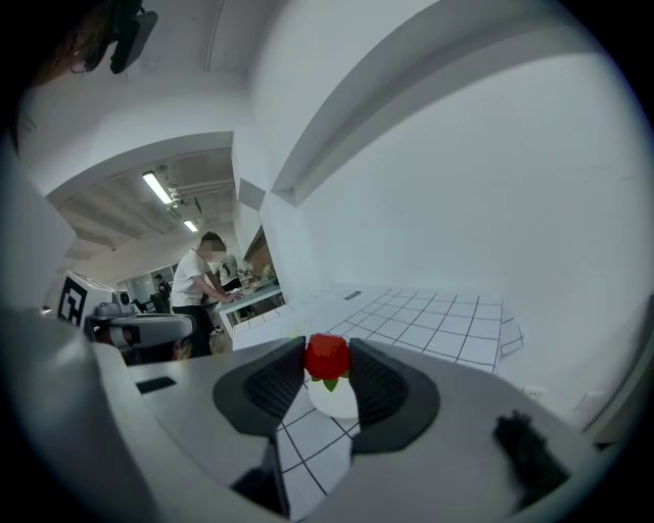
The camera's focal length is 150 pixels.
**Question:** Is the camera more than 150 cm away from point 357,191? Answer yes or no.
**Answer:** No.

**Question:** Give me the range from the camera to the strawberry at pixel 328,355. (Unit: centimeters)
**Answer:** ~9.5 cm.

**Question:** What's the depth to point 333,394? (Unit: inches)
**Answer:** ~8.5 in.

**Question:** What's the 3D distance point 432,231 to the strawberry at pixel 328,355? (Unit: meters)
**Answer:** ~0.474 m.

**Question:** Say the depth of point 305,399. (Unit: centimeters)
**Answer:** ~21.8 cm.

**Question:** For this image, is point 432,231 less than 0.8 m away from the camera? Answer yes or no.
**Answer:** Yes.

